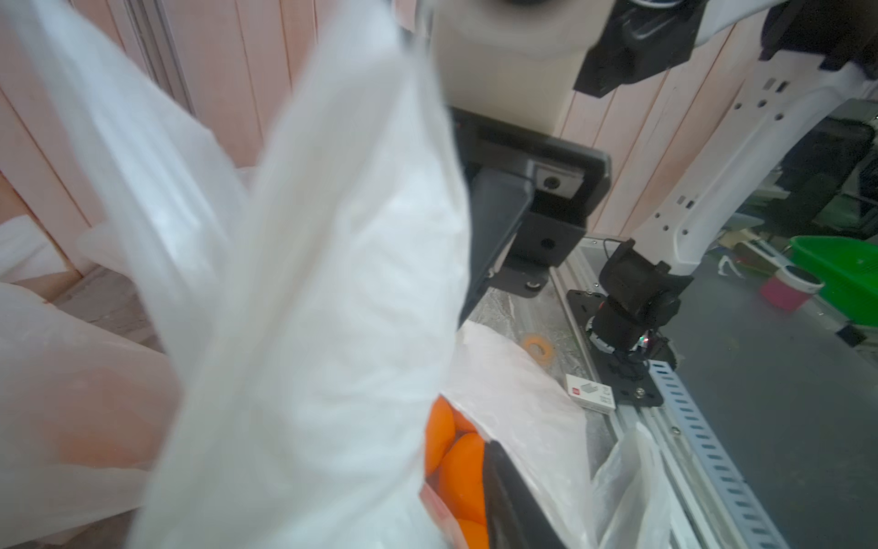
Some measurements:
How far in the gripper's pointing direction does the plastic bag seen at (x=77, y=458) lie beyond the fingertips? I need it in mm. 63 mm
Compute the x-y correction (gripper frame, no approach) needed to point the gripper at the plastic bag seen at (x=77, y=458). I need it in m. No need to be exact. 0.22 m to the left / 0.09 m down
